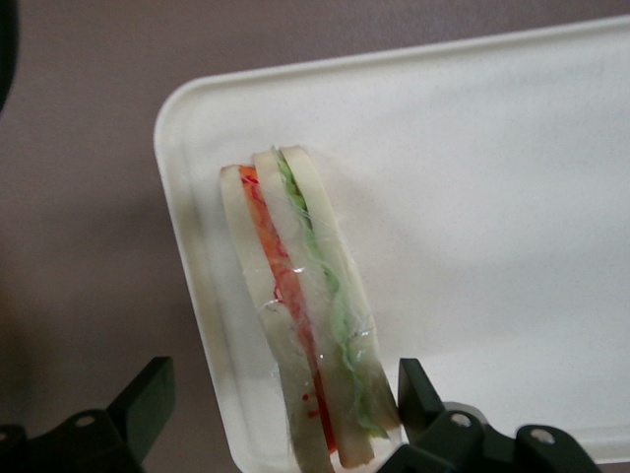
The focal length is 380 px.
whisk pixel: Not visible
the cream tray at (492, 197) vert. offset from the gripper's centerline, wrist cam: Up: 6.8 centimeters
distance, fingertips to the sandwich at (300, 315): 2.7 centimeters
